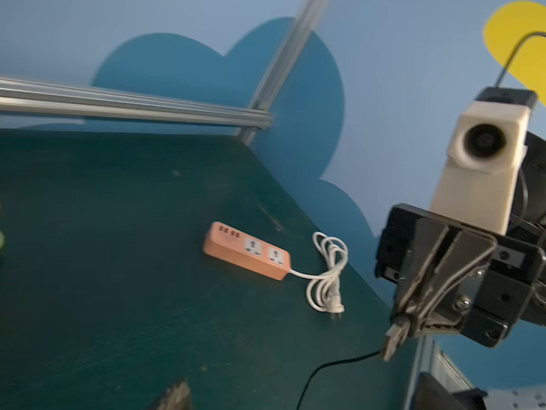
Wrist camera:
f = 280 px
[INFO] closest between the spot at pixel x=333, y=228 and the spot at pixel x=2, y=141: The spot at pixel x=2, y=141.
[INFO] measured depth of the spot at pixel x=320, y=180: 72.0 centimetres.
[INFO] depth reading for the spot at pixel x=221, y=406: 32.8 centimetres.
[INFO] the spot at pixel x=218, y=375 vs the spot at pixel x=491, y=228 nearer: The spot at pixel x=491, y=228.
[INFO] the spot at pixel x=491, y=305 range from camera: 16.0 centimetres.
